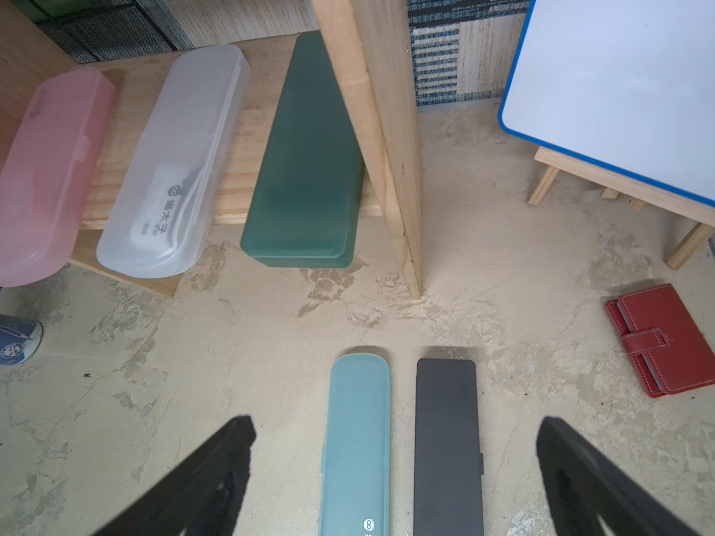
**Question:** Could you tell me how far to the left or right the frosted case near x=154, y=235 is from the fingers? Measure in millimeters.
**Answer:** 175 to the left

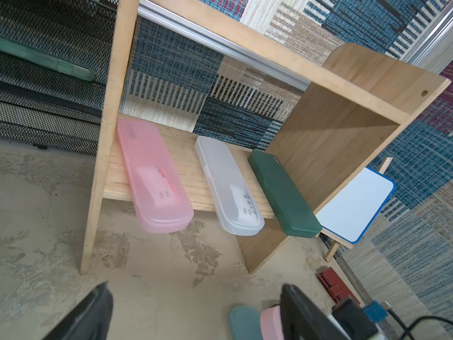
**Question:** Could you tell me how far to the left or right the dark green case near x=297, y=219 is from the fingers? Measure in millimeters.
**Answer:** 167 to the right

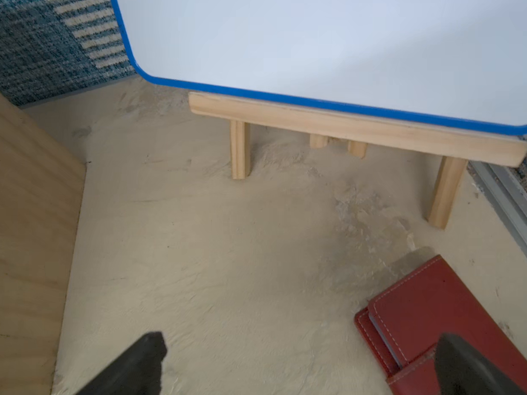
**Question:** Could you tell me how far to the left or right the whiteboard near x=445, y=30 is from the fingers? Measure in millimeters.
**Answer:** 79 to the right

